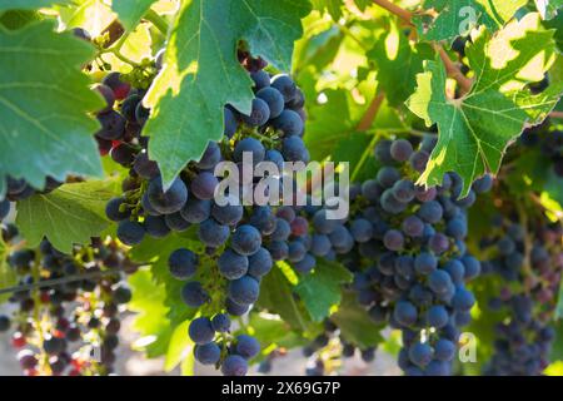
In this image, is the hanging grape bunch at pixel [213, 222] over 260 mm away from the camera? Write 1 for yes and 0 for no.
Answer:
1
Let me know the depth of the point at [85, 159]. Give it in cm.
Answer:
45.0 cm.
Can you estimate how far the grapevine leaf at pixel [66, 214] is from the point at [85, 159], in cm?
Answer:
12.9 cm.
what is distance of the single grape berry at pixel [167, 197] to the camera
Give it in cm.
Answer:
51.4 cm.
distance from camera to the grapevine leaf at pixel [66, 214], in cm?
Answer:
57.4 cm.
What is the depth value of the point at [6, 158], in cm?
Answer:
44.5 cm.
